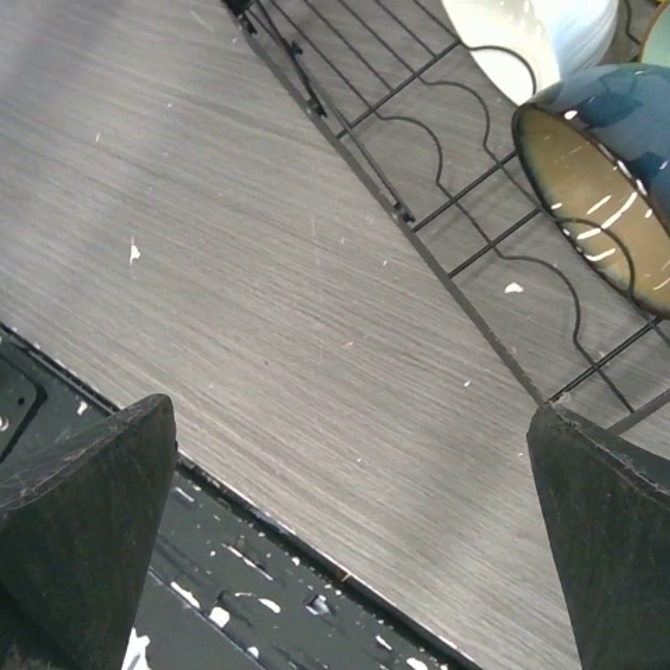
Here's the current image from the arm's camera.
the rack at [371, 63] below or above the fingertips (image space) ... above
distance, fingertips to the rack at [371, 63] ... 35.3 centimetres
